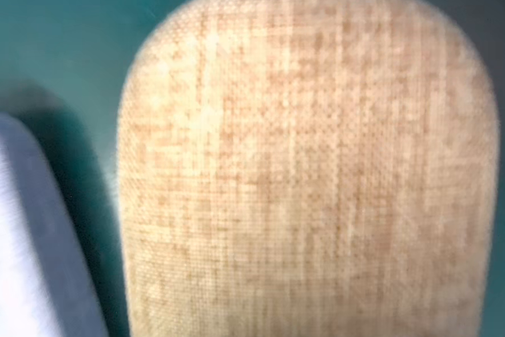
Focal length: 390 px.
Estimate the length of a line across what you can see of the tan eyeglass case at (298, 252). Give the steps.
Real size: about 6.3 cm
Opposite edges: (123, 252), (489, 252)
Size in pixels = 489 - 123 = 366 px
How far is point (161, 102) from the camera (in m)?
0.060
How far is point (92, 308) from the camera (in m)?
0.179
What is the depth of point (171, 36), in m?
0.061
